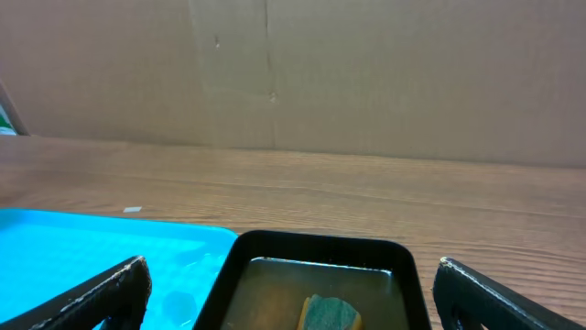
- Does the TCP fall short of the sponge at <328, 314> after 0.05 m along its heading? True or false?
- true
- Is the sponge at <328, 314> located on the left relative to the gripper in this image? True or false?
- false
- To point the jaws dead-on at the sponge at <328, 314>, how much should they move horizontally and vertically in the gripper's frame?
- 0.032 m to the right and 0.151 m down
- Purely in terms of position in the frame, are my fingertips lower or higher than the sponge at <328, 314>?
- higher
